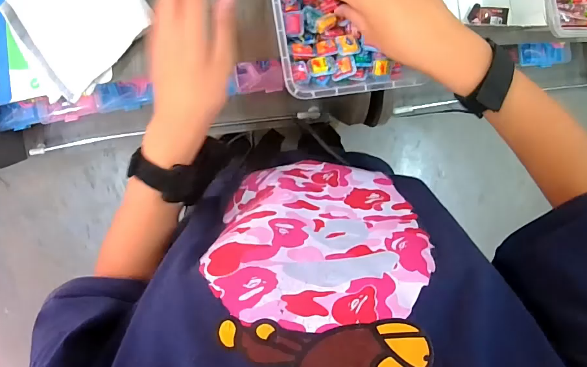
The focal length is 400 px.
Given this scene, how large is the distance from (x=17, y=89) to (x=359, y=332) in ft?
1.56

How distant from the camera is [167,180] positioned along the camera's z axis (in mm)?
331

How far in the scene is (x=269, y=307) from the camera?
0.22m

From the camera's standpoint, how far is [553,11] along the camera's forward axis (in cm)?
34.9

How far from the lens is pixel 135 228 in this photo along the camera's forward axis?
1.068 ft

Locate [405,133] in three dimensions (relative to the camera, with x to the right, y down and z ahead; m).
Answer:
(0.395, -0.172, 1.366)

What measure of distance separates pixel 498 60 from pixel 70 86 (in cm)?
44.5

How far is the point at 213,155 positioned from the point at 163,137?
0.222ft

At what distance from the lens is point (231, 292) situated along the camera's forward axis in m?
0.23

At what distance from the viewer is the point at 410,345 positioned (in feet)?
0.65

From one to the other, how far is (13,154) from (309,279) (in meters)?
0.65

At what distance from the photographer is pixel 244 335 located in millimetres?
207

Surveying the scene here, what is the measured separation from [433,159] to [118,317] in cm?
131.2

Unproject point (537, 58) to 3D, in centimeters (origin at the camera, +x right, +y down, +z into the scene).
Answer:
(41.7, -19.8, 56.0)

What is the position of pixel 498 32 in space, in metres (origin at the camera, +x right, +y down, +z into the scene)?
(0.269, -0.187, 0.439)

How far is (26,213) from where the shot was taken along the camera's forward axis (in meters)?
1.33

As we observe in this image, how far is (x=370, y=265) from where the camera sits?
255 mm
